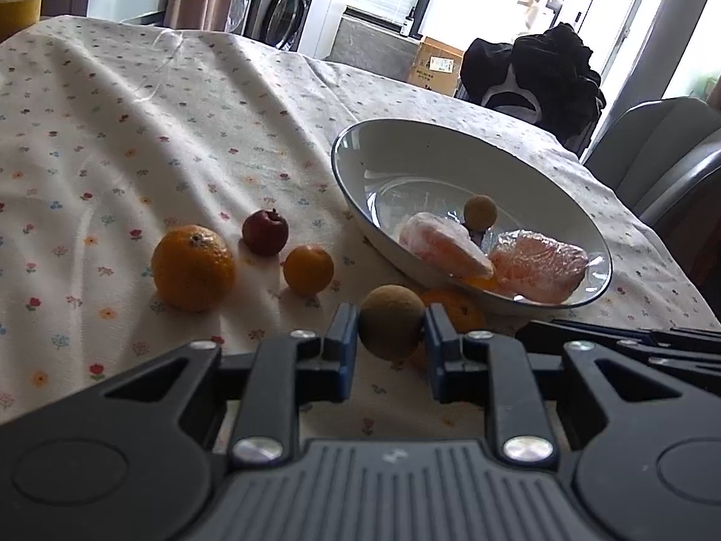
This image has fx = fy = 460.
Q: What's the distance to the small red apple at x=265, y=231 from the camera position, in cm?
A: Estimated at 23.6cm.
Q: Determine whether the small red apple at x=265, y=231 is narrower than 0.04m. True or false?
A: true
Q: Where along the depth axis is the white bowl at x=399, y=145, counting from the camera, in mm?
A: 358mm, roughly.
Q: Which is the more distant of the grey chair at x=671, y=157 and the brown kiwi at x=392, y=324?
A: The more distant is the grey chair.
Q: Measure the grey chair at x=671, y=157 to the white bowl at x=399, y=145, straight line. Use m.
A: About 0.923m.
